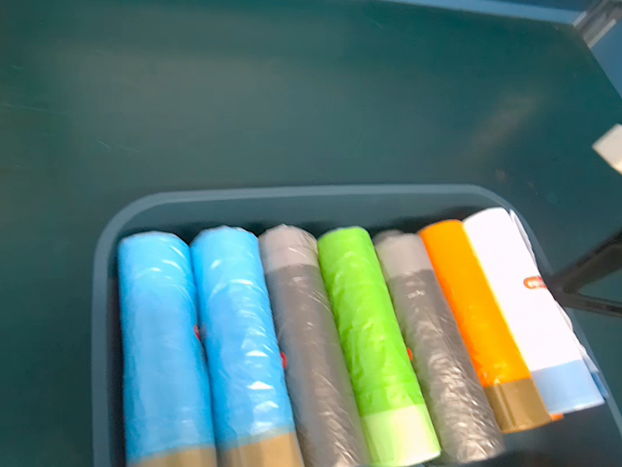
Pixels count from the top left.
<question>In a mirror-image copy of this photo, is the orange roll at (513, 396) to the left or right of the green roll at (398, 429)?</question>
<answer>Left</answer>
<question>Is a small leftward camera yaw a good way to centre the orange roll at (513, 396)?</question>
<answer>No</answer>
